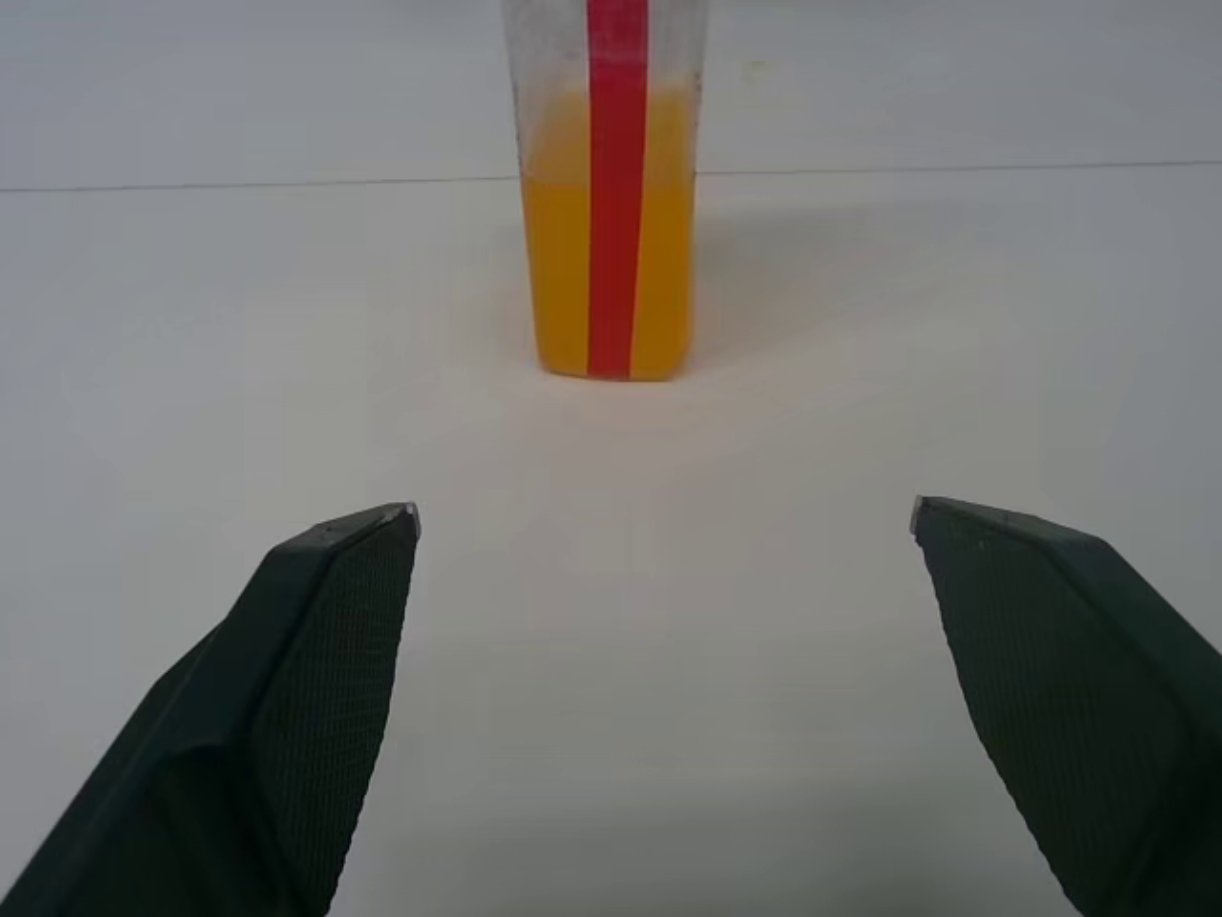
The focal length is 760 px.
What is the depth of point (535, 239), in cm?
18.4
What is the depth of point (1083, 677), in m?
0.07
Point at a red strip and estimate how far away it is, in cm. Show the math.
Pixel: (621, 134)
Edge pixels: (592, 189), (642, 189)
Size in pixels = 642 - 592 = 50 px
Real size: about 1.1 cm
Distance = focal length * real size / size in pixels = 760 * 1.1 / 50 = 16.7 cm
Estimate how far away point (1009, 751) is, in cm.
8.0
